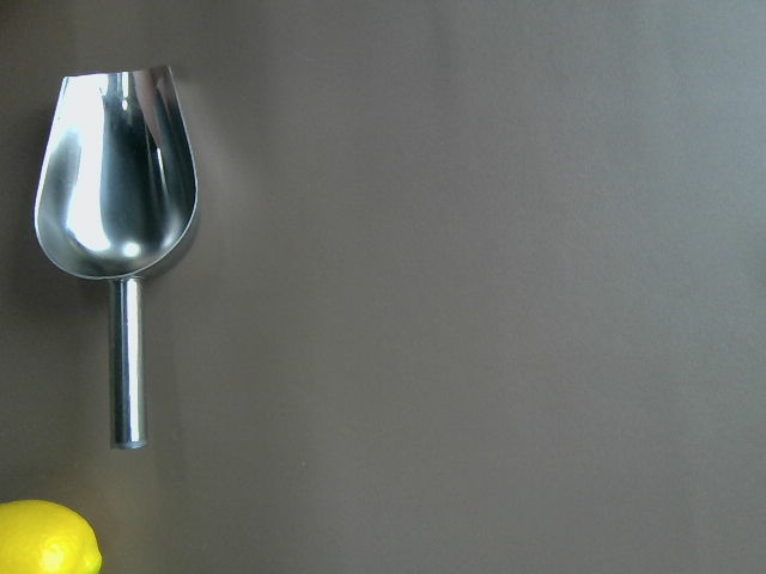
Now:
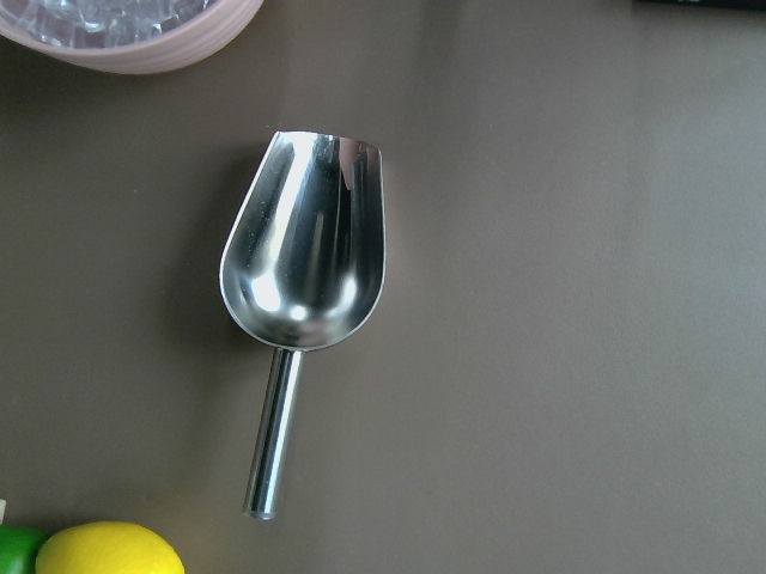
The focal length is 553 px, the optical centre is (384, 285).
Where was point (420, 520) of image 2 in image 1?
[318, 421]
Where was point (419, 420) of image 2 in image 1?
[290, 324]
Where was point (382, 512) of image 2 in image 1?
[278, 424]
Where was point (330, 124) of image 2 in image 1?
[126, 62]
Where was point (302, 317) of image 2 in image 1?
[135, 253]
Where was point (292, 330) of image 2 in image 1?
[124, 265]
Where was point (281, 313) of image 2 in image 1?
[111, 253]
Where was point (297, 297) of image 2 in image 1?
[125, 235]
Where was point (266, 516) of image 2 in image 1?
[135, 444]
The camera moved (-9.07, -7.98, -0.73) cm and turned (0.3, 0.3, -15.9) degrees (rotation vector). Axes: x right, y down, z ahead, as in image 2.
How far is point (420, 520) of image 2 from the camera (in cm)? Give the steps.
Match in image 1: (318, 421)
Lens distortion: small
With the camera's turn undone = (318, 421) rotated by (-0.3, -0.3, 15.9) degrees = (280, 400)
Disparity in x = 280 - 420 = -140 px
Pixels from centre = 280 - 384 = -104 px
Depth = (focal length * move right - pixels from centre * move ahead) / disparity = (553 * (-9.07) - (-104) * (-0.73)) / (-140) = (-5015.71 - 75.92) / (-140) = -5091.63 / (-140) = 36.4 cm
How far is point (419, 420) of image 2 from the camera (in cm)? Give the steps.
Match in image 1: (290, 324)
Lens distortion: small
With the camera's turn undone = (290, 324) rotated by (-0.3, -0.3, 15.9) degrees = (280, 299)
Disparity in x = 280 - 419 = -139 px
Pixels from centre = 280 - 384 = -104 px
Depth = (focal length * move right - pixels from centre * move ahead) / disparity = (553 * (-9.07) - (-104) * (-0.73)) / (-139) = (-5015.71 - 75.92) / (-139) = -5091.63 / (-139) = 36.6 cm
